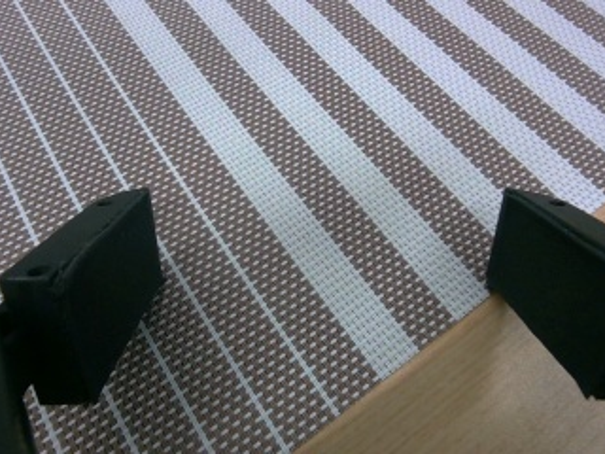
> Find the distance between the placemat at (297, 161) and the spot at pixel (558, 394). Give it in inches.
3.3 in
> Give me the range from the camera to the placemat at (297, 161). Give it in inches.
4.5 in
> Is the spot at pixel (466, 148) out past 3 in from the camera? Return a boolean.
true
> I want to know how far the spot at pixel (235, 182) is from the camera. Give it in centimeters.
11.1 cm
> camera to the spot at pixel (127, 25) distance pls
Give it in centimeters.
13.5 cm
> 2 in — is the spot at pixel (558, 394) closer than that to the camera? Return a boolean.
false
